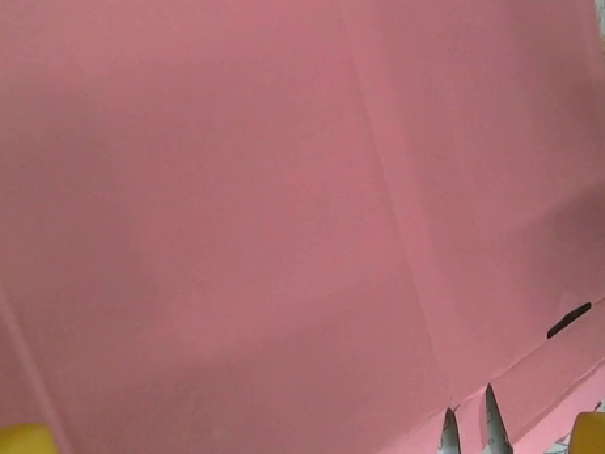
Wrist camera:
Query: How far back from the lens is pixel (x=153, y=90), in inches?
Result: 6.1
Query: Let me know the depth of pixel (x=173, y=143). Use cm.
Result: 15.8
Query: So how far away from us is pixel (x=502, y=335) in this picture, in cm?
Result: 23.2
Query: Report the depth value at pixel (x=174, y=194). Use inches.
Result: 6.2
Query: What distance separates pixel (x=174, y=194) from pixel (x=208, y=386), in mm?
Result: 61
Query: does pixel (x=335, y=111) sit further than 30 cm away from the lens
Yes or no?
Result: No
